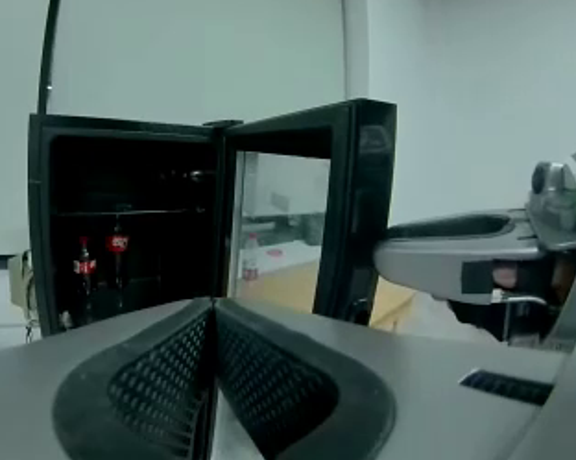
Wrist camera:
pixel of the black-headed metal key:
no black-headed metal key in this image
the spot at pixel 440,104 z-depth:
218 cm
